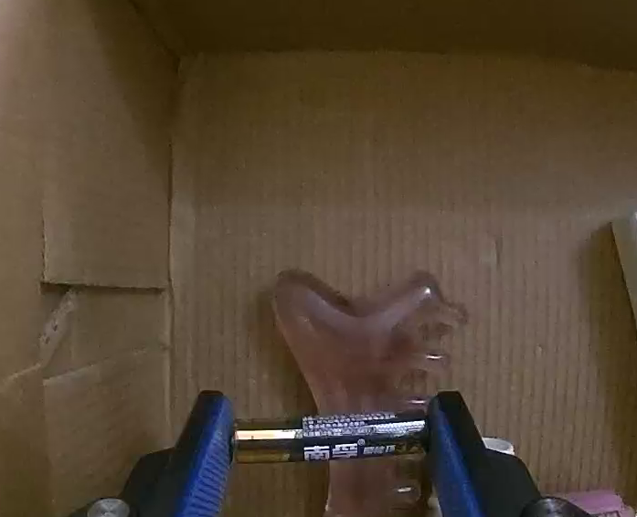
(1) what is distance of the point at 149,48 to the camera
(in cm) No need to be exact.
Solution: 15 centimeters from the camera.
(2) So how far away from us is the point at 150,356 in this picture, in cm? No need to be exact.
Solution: 16 centimeters.
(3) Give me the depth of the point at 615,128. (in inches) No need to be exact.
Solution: Its depth is about 7 inches.
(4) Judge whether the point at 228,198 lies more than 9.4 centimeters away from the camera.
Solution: yep
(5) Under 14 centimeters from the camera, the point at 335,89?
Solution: nope
